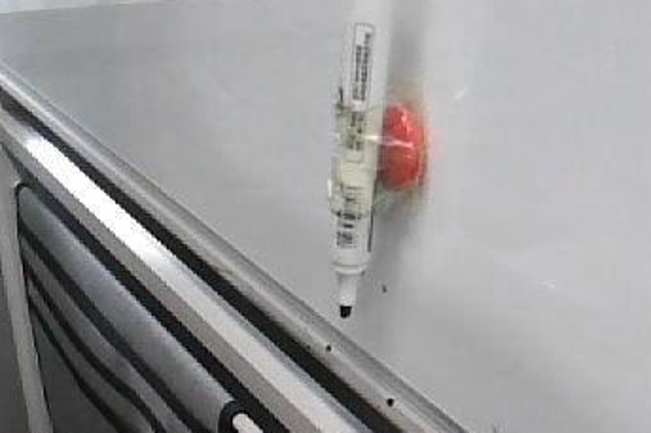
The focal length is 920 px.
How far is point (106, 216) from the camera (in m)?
0.613
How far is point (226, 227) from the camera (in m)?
0.470
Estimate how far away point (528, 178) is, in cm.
27.6
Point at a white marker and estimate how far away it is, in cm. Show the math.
Pixel: (354, 167)
Opposite edges: (335, 114), (382, 118)
Size in the image = √((382 − 335)² + (118 − 114)²) = 47 px
Physical size ≈ 1.6 cm
Distance from the camera = focal length × physical size / size in the image = 920 × 1.6 / 47 = 31.3 cm
